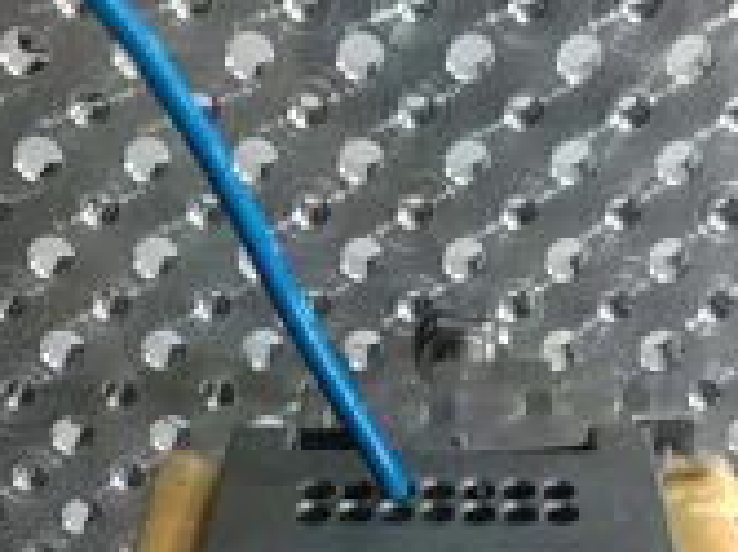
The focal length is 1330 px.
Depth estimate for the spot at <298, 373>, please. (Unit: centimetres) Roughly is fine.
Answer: 27
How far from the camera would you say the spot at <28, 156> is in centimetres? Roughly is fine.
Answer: 25
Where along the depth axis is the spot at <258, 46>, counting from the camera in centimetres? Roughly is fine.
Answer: 24
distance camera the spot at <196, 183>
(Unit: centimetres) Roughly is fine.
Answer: 25
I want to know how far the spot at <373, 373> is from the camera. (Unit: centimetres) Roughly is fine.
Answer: 27
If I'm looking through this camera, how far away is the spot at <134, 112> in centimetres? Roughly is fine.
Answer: 25
